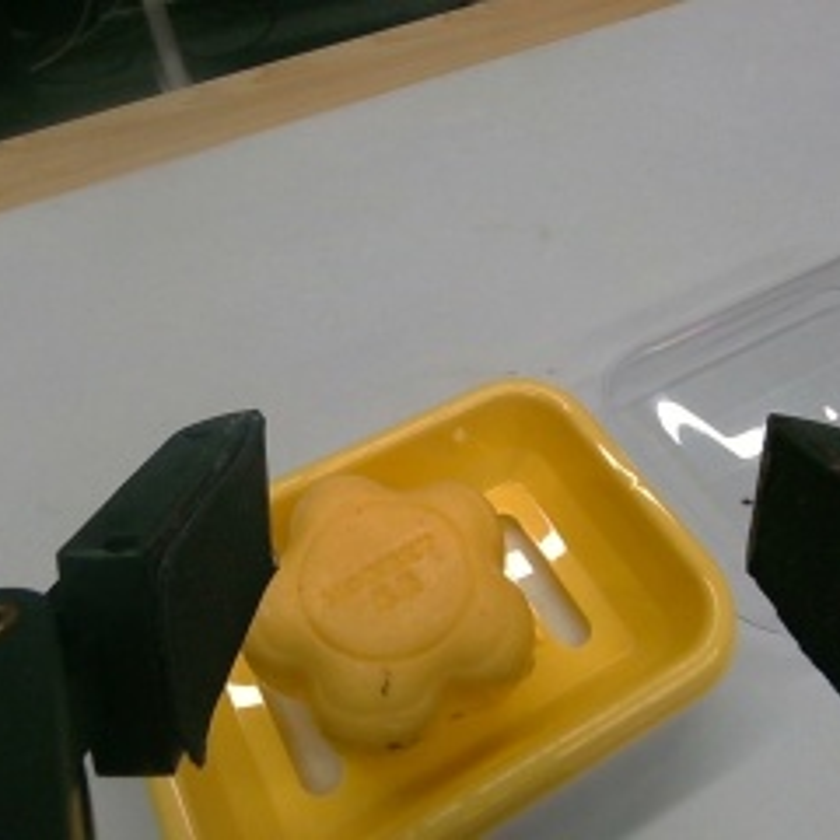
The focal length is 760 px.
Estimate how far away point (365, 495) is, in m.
0.177
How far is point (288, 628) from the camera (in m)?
0.158
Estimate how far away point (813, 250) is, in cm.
28.8
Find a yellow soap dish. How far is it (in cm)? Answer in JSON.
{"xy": [614, 572], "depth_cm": 19.7}
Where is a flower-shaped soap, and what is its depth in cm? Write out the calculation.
Position in the image: (393, 628)
Edge pixels: (382, 747), (400, 496)
Span in the image = √((400 − 382)² + (747 − 496)²) = 252 px
Actual span ≈ 5.3 cm
Depth = focal length × actual span / span in the image = 760 × 5.3 / 252 = 16.0 cm
